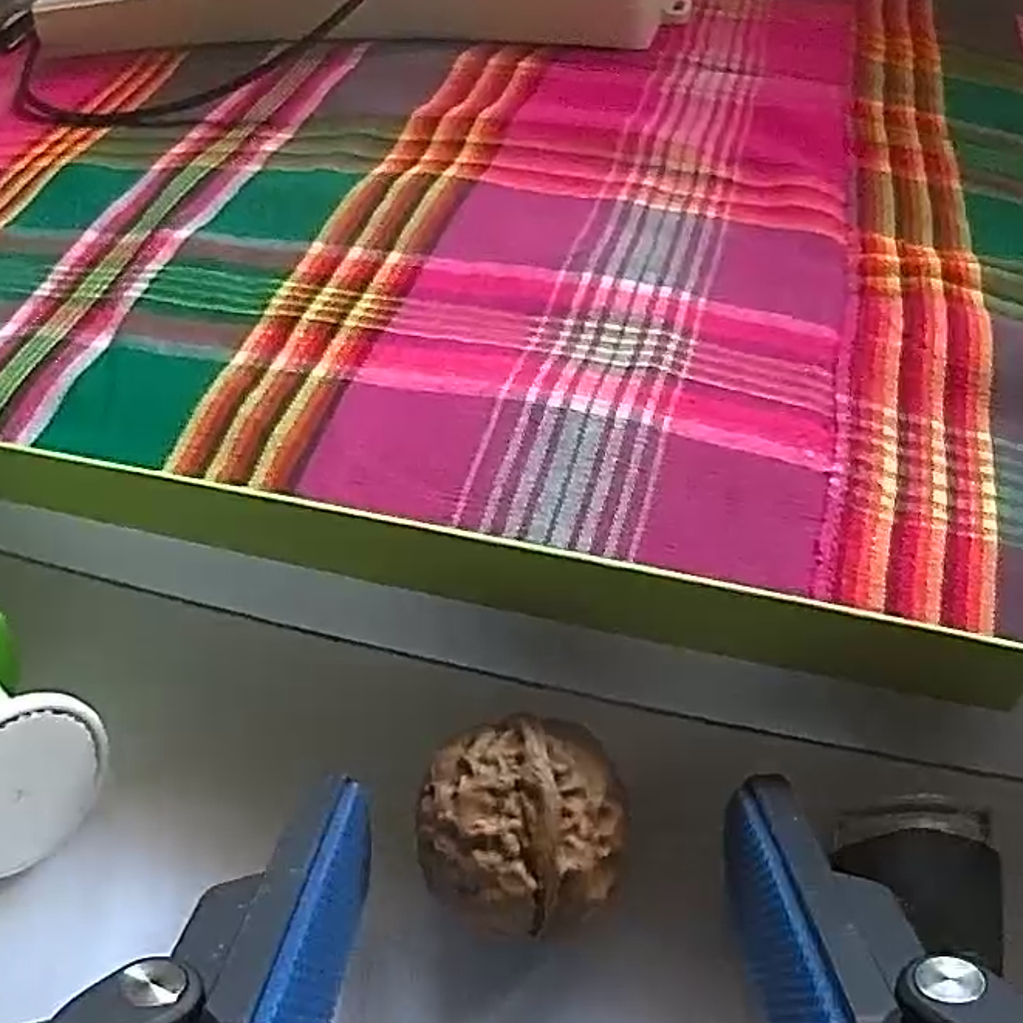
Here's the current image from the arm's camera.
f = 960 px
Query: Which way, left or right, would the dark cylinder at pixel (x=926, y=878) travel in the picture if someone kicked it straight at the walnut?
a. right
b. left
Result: b. left
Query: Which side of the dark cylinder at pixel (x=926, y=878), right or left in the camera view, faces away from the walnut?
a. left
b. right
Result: b. right
